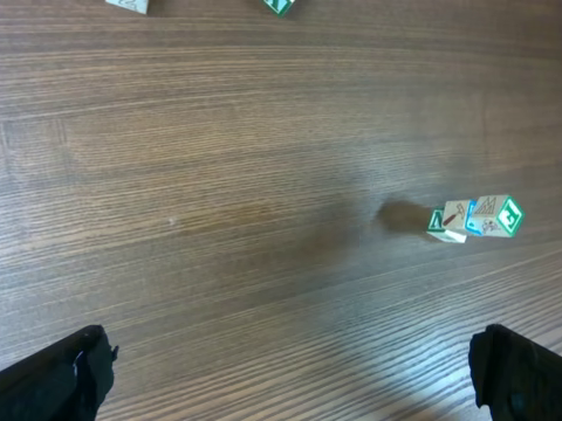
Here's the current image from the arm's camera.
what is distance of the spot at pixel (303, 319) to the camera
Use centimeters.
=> 35.8
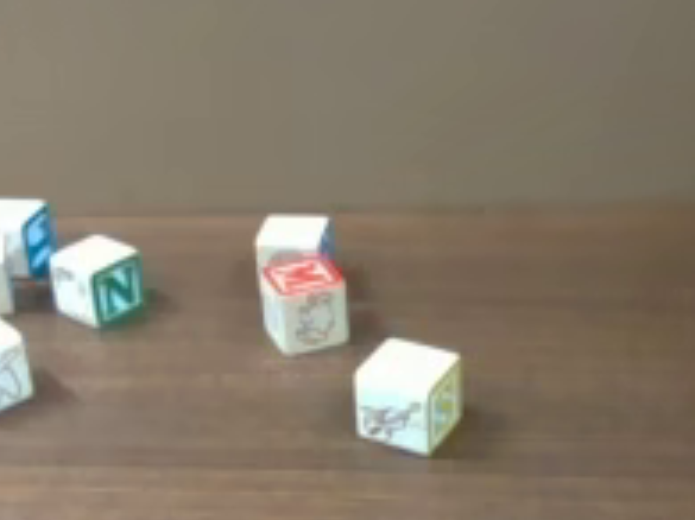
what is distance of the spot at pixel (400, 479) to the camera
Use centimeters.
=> 42.3
